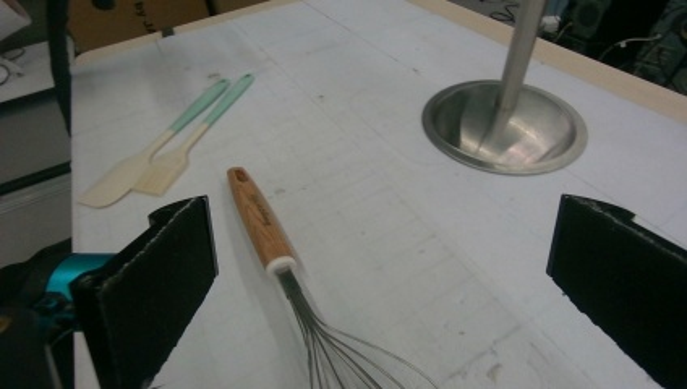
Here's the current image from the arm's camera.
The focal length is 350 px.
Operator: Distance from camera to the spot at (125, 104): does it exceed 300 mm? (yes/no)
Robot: yes
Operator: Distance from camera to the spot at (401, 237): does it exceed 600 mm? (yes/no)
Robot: no
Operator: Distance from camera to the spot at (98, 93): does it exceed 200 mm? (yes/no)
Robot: yes
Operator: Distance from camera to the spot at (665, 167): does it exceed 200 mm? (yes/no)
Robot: yes
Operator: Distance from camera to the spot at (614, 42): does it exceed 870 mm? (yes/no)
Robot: yes
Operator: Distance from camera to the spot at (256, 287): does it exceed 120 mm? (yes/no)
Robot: yes
